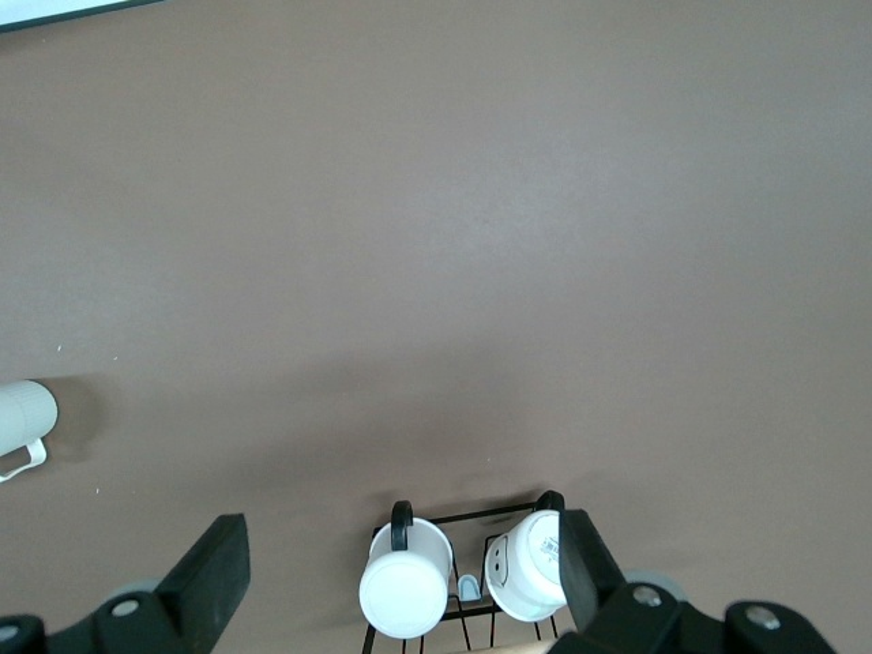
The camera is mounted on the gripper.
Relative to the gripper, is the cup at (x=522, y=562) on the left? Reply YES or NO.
NO

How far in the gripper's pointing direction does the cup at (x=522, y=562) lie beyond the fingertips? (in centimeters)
31.9

